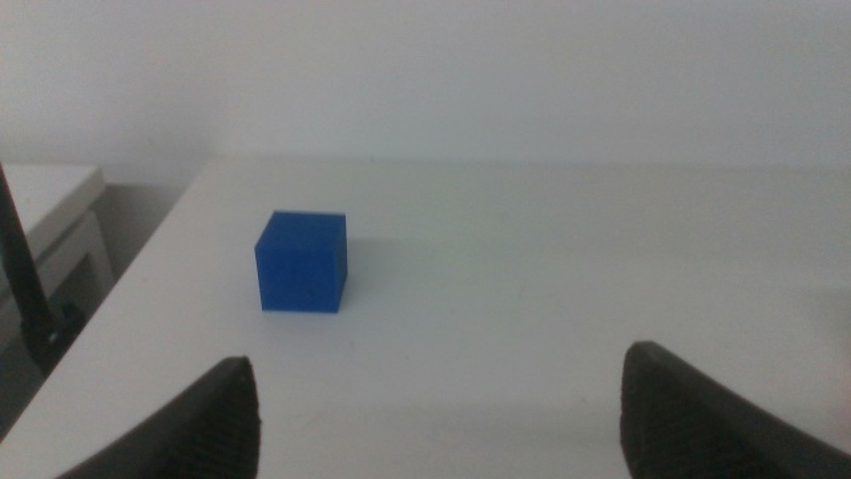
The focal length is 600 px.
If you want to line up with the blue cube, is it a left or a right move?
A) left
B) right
A) left
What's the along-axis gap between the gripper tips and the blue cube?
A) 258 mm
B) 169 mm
A) 258 mm
